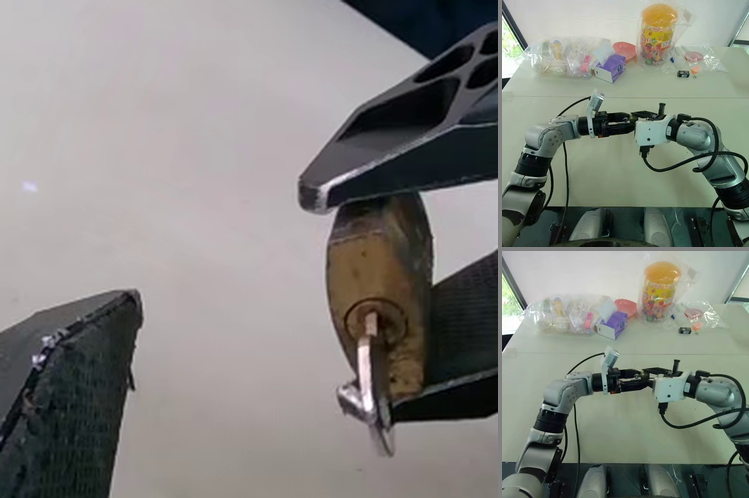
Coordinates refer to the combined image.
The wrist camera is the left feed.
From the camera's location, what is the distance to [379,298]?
9.8 centimetres

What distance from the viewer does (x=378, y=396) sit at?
9.9 cm

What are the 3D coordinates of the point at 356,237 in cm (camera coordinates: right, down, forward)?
(1.4, -0.1, 9.5)

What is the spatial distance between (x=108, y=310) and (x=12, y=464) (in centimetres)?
3.1

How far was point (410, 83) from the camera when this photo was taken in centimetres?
10.7

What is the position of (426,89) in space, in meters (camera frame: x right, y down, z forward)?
(0.025, -0.022, 0.104)

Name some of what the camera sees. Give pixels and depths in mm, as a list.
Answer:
- brass padlock (378, 298): 98 mm

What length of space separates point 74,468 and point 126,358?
0.077 ft

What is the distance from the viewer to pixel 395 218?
0.10 metres

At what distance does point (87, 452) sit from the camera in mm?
80

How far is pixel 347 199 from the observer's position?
95 mm

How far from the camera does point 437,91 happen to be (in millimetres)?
104

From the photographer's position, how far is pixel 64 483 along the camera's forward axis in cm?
7.4

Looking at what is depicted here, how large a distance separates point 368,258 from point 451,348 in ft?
0.10
